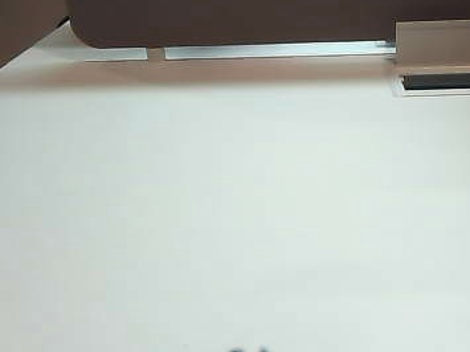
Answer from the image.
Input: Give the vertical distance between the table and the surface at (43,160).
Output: 0.0cm
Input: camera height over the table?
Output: 25.0cm
